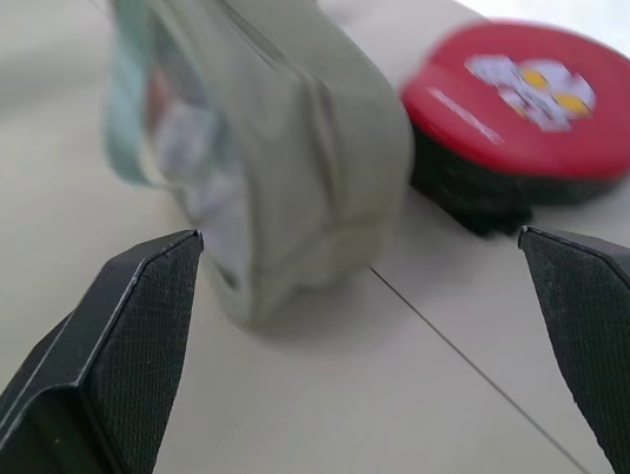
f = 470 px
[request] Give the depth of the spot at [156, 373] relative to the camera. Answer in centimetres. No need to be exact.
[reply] Approximately 7 centimetres.
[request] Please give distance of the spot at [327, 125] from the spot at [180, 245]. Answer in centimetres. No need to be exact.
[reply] I'd say 14 centimetres.
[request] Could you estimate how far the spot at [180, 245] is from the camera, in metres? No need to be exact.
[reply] The depth is 0.09 metres.
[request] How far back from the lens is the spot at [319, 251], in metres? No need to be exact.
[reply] 0.26 metres or so.
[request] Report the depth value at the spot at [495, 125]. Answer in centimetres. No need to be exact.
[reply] It's about 36 centimetres away.
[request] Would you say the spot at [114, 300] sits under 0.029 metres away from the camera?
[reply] Nope
